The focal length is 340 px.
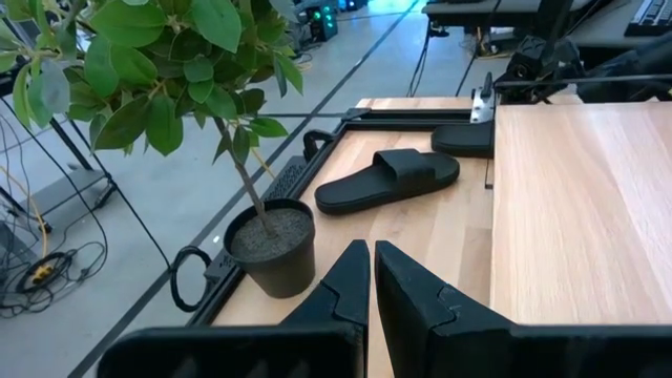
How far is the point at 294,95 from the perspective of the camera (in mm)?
3433

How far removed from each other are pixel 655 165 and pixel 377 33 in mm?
4782

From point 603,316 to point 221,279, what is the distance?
1.451 feet

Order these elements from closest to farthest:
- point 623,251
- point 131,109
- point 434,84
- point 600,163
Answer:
point 131,109, point 623,251, point 600,163, point 434,84

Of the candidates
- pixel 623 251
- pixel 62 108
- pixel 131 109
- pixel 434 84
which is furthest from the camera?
pixel 434 84

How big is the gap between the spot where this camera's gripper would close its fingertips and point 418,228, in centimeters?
43.4

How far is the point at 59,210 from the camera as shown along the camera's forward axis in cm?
247.0

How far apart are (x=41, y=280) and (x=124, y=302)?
0.66 meters

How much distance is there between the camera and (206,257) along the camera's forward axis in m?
1.60

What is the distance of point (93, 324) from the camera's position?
1.59m

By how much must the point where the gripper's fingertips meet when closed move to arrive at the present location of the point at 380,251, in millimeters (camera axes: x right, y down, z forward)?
(2, -3, -15)

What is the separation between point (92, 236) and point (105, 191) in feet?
1.58

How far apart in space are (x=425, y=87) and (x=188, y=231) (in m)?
2.22

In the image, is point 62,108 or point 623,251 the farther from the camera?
point 623,251

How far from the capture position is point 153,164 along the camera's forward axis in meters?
2.80

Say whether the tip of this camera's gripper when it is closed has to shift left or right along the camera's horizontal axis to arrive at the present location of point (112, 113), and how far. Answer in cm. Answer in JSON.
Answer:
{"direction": "left", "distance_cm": 15.5}

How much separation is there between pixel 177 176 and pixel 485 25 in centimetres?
230.4

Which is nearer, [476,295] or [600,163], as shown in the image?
[600,163]

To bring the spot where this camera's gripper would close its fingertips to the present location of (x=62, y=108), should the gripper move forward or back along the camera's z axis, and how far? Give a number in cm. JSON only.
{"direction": "forward", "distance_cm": 8.7}

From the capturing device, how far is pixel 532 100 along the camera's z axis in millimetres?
562

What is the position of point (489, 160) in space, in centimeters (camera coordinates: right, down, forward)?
(28.0, -6.0, 62.9)

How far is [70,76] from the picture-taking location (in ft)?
0.71

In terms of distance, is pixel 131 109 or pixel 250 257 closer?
pixel 131 109

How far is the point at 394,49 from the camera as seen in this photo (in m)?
3.94

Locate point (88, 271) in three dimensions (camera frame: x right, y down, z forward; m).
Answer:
(-1.415, 0.448, 1.904)

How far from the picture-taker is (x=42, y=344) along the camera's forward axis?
156.0 centimetres

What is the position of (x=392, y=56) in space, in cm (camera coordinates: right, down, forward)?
(59.2, -150.8, 375.8)
